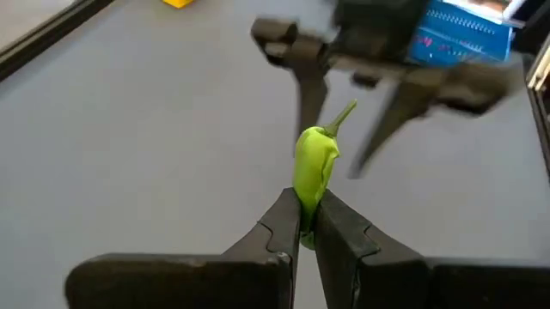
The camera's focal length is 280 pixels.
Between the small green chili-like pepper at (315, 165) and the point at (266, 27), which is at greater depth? point at (266, 27)
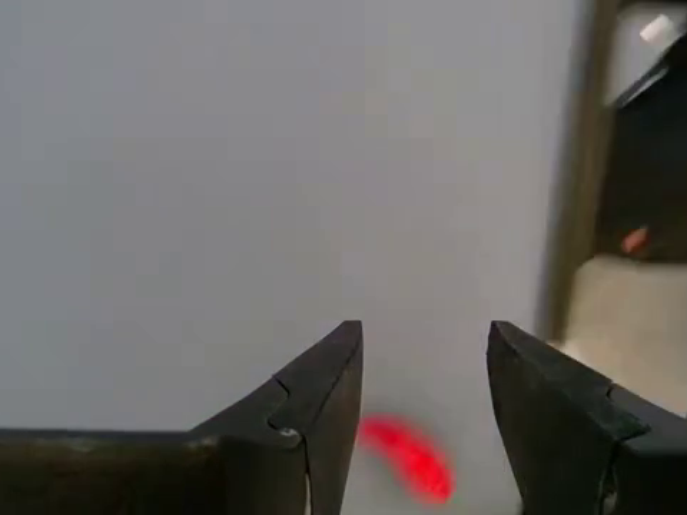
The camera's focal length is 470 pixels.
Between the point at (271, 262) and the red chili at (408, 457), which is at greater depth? red chili at (408, 457)
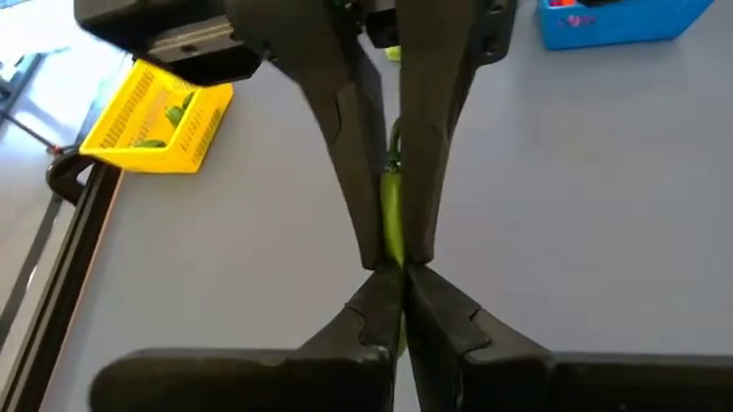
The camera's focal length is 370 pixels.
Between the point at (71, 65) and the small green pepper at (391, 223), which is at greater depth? point at (71, 65)
